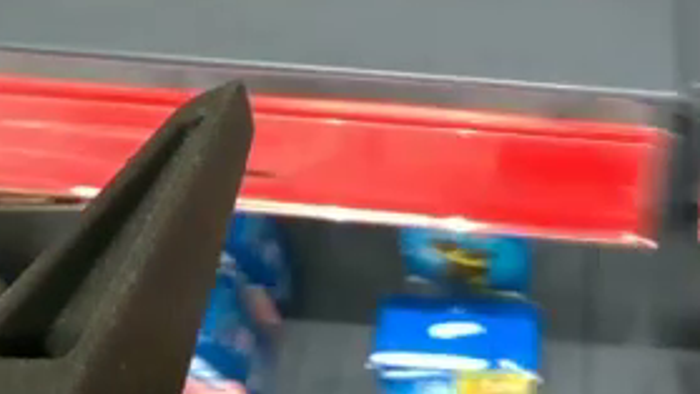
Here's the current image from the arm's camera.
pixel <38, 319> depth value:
0.090 m
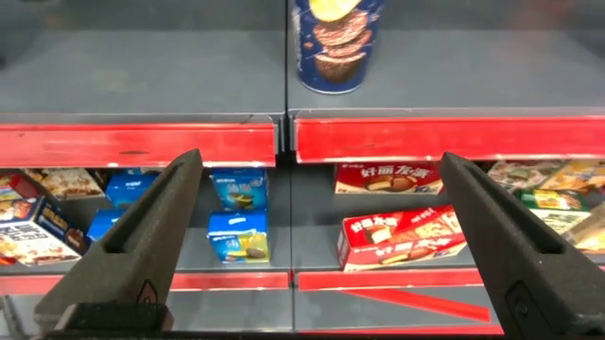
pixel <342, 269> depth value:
0.585 m
